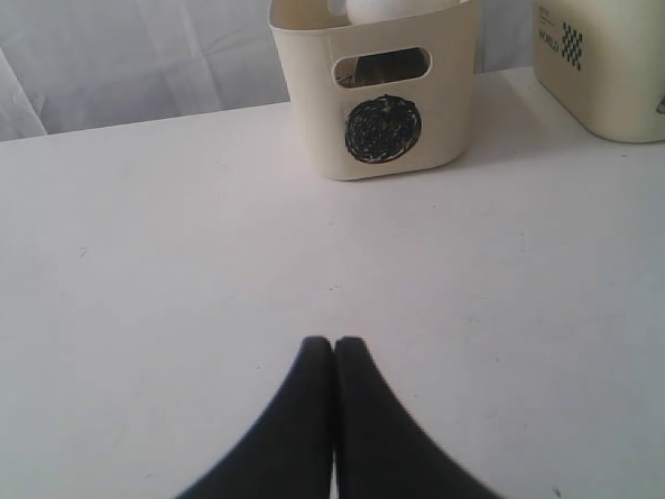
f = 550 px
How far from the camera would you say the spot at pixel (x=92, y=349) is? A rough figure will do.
approximately 38 centimeters
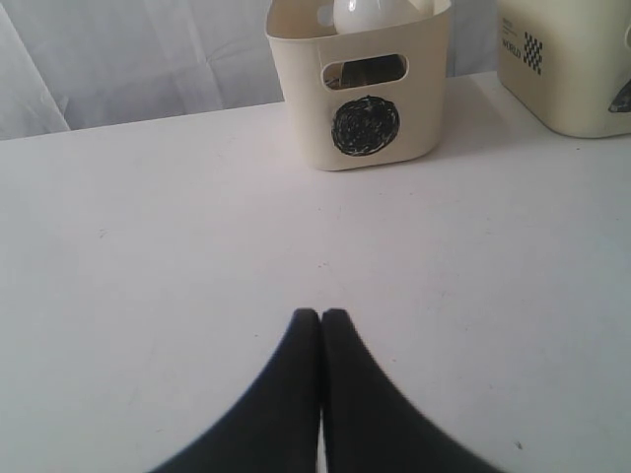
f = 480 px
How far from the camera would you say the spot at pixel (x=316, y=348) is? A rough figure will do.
approximately 9 centimeters
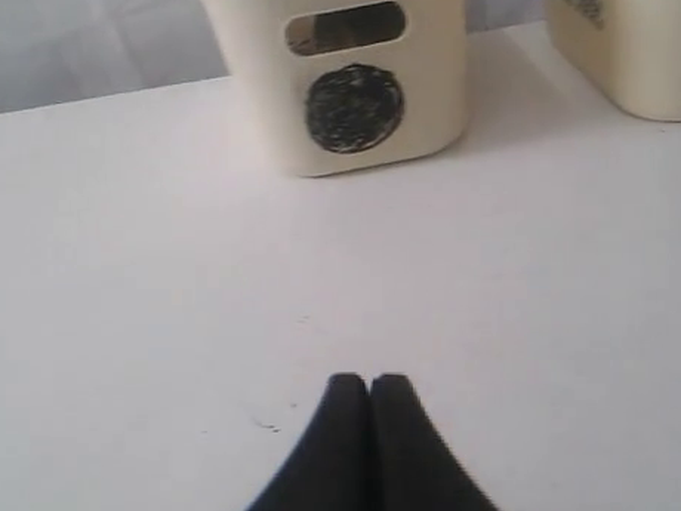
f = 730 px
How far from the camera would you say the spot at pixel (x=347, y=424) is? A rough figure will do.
approximately 10 centimeters
